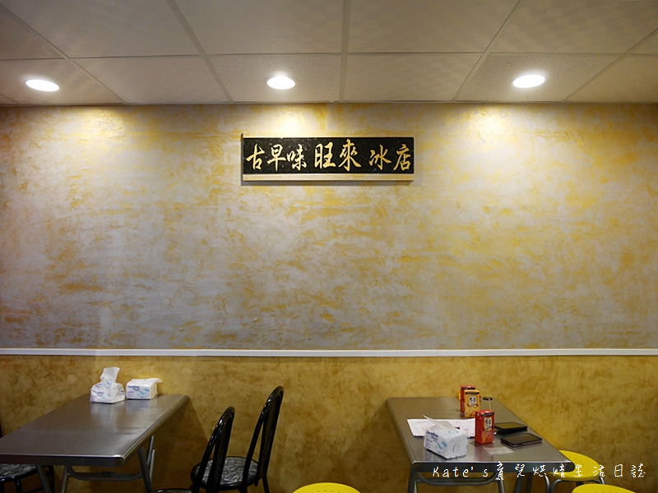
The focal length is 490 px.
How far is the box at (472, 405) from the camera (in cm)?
227.1
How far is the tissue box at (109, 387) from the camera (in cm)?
257.4
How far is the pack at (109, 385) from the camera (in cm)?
257.4
